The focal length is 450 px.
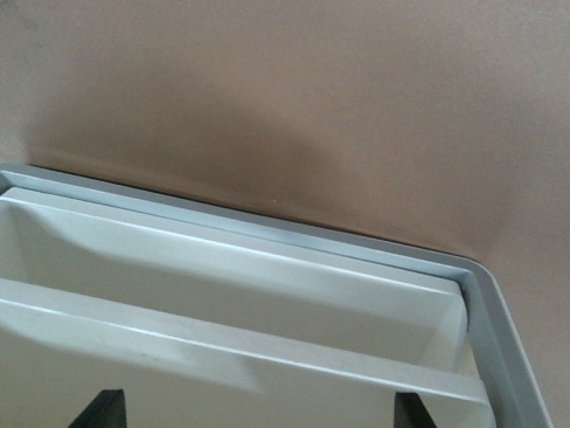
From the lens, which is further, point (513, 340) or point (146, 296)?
point (146, 296)

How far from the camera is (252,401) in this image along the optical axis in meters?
0.197

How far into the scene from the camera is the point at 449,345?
23.7 centimetres

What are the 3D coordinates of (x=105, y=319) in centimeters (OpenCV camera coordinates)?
(-7.4, 4.3, 18.3)

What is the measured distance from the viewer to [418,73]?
0.202 meters

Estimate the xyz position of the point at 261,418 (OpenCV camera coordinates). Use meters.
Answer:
(-0.011, 0.094, 0.203)

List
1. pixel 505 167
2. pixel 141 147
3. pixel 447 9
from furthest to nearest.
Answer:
pixel 141 147, pixel 505 167, pixel 447 9

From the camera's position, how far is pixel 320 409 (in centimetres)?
19.3

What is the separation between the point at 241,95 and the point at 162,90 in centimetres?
3.9

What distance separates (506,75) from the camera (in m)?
0.197

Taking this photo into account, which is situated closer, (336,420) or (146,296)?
(336,420)

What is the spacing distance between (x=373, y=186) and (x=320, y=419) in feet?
0.382

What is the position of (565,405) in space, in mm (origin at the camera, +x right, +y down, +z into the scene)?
(193, 131, 298)

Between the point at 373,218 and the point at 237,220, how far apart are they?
73 millimetres

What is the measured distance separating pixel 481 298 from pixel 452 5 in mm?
136

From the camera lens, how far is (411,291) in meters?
0.236

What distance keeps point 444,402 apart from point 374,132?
125mm

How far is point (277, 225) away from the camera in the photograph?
24.5 cm

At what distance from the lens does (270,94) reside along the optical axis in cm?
21.8

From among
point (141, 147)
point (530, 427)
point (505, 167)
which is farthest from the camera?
point (141, 147)

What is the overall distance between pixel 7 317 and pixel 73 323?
2.9 centimetres

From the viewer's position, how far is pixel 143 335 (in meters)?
0.183
